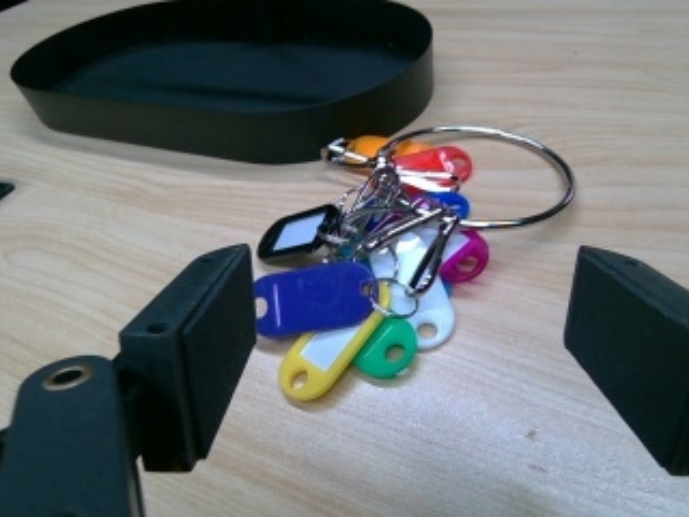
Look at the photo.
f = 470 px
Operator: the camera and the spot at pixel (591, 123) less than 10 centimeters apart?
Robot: no
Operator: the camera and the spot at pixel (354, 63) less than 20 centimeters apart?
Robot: no
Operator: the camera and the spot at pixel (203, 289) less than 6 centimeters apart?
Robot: no
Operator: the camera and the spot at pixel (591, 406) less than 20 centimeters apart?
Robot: yes
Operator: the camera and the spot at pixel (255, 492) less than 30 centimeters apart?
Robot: yes
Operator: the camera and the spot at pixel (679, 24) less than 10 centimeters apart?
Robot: no
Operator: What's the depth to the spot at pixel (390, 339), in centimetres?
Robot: 14.8 centimeters
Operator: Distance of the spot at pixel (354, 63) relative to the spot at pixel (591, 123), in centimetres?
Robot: 15.8 centimeters
